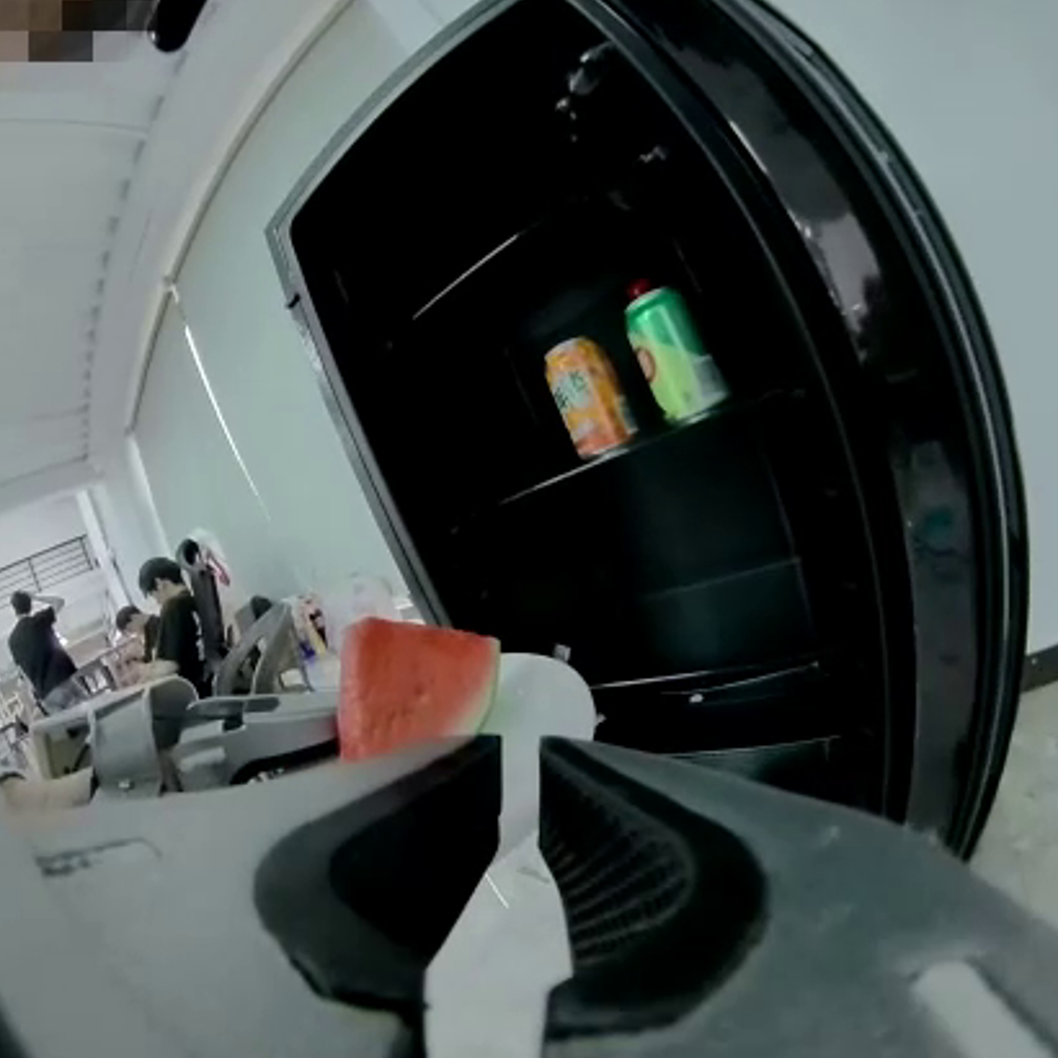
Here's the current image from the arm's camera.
<question>Judging by the image, how wide do you think the orange can at (584, 396) is?</question>
<answer>about 6.3 cm</answer>
<question>Tell me how far into the scene the orange can at (584, 396) sits, measured from the camera.</question>
<answer>about 34.3 cm</answer>
<question>Of the watermelon at (414, 682) and the green can at (672, 352), which sits deeper in the scene?</question>
<answer>the green can</answer>
